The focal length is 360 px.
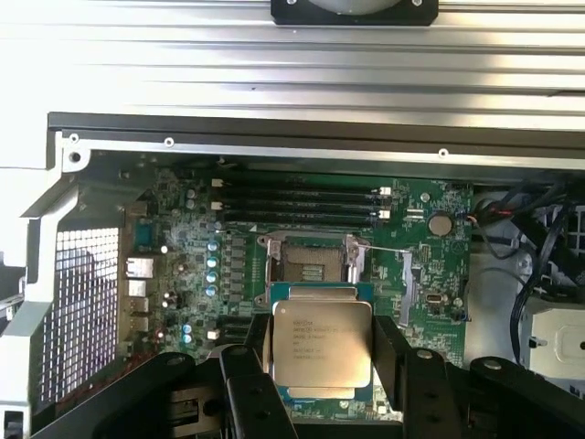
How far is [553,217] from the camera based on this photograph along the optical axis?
0.309m

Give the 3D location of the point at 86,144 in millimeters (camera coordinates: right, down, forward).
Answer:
(-107, -41, 186)

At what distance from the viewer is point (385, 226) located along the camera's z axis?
0.330 meters

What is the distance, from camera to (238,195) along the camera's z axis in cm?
32.9

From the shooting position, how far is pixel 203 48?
0.358m

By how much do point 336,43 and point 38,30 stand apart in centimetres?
30.5

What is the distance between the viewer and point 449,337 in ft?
1.082

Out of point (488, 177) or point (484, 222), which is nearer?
point (488, 177)

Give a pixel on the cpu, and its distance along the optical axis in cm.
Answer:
[322, 344], 14.0 cm

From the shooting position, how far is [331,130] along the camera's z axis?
18.2cm

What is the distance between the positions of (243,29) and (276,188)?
0.167m

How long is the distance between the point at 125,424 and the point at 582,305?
30.3 cm

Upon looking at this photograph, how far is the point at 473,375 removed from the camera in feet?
0.320

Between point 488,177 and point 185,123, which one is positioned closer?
point 185,123

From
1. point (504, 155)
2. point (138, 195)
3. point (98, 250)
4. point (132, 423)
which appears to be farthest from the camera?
point (138, 195)

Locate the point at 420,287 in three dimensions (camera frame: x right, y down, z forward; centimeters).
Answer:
(11.9, 5.9, 33.0)

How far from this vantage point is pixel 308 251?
0.331 m

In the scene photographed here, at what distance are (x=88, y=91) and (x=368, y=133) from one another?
31.4 centimetres
